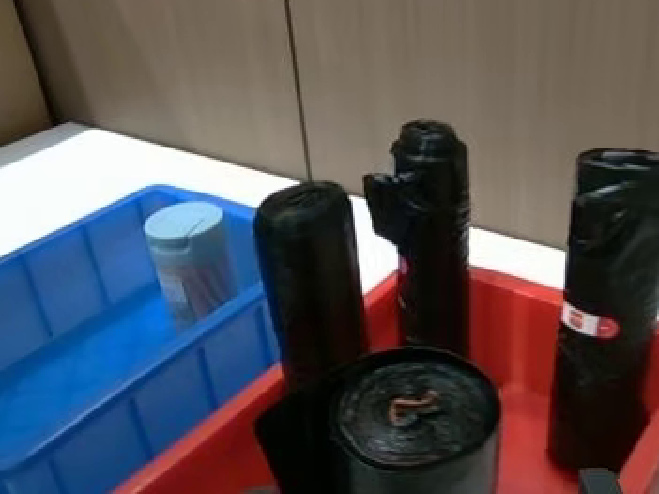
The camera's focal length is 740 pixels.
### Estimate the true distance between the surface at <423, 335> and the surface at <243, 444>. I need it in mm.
116 mm

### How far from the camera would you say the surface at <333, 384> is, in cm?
20.2 cm

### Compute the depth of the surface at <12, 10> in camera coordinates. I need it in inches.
33.9 in

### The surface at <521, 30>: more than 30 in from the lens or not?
no

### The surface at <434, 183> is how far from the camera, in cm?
35.7 cm

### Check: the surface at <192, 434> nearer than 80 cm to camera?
yes

